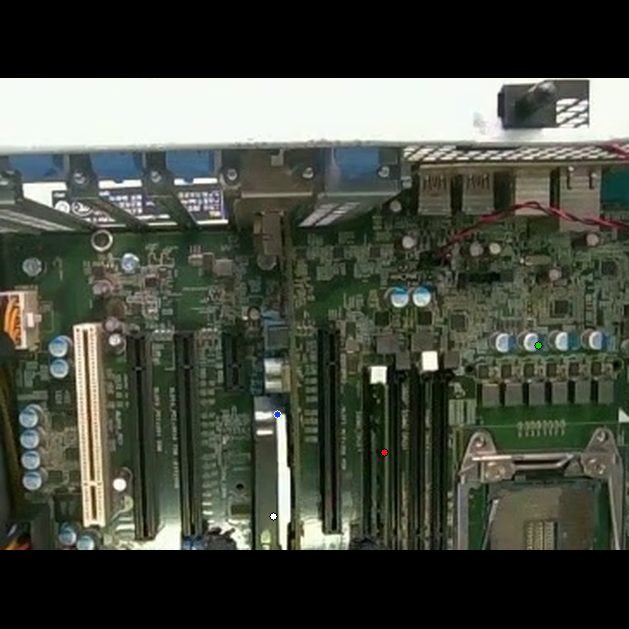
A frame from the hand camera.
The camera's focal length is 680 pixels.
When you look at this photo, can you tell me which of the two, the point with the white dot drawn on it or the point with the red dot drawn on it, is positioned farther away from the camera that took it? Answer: point with the red dot drawn on it
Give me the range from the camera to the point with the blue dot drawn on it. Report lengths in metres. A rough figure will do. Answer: 0.23
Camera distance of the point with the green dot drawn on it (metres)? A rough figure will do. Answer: 0.30
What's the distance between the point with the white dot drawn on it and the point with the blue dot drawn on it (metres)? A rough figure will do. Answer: 0.03
